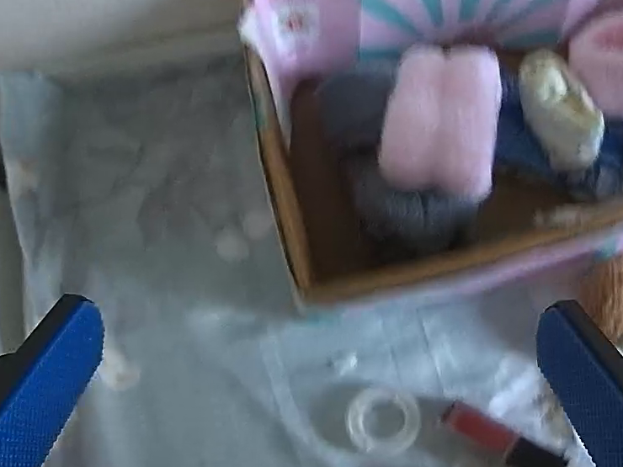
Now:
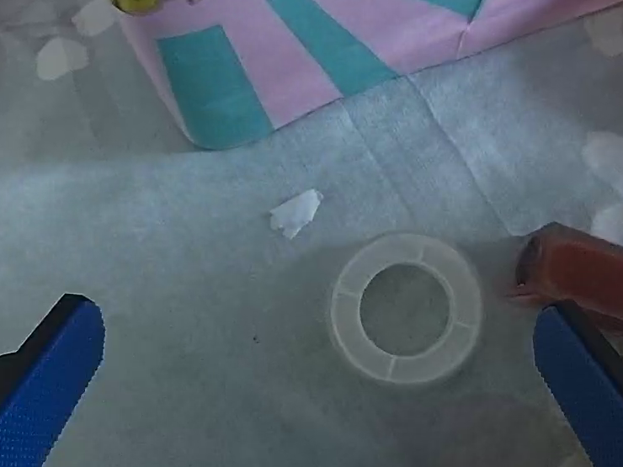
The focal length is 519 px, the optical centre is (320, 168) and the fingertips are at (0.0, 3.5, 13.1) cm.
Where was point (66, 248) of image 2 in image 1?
[221, 352]
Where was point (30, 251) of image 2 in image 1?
[199, 347]
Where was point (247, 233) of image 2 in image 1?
[318, 368]
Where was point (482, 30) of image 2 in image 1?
[467, 290]
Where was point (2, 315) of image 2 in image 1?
[177, 378]
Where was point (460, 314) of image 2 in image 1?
[409, 426]
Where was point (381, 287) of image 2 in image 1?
[375, 407]
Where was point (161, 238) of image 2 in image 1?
[274, 360]
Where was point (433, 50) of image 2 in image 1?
[436, 297]
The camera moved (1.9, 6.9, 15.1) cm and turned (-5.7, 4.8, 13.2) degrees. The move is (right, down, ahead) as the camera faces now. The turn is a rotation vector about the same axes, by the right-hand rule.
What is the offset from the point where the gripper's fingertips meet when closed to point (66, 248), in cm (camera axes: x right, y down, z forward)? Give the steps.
Match in image 1: (221, 352)
Lens distortion: too large to triangulate
Depth ≈ 14.4 cm
Right of the camera ≈ -7.8 cm
Down from the camera ≈ 2.5 cm
Offset = (right, down, depth) − fingertips = (-7.8, 2.5, 14.4) − (0.0, 3.5, 13.1) = (-7.8, -1.0, 1.3) cm
Would closing now pinch that exact spot? no
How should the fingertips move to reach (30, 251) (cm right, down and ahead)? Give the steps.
Match in image 1: (199, 347)
Lens distortion: too large to triangulate
Depth ≈ 14.4 cm
Right of the camera ≈ -9.2 cm
Down from the camera ≈ 2.6 cm
Offset = (right, down, depth) − fingertips = (-9.2, 2.6, 14.4) − (0.0, 3.5, 13.1) = (-9.2, -0.9, 1.3) cm
Would closing now pinch that exact spot? no
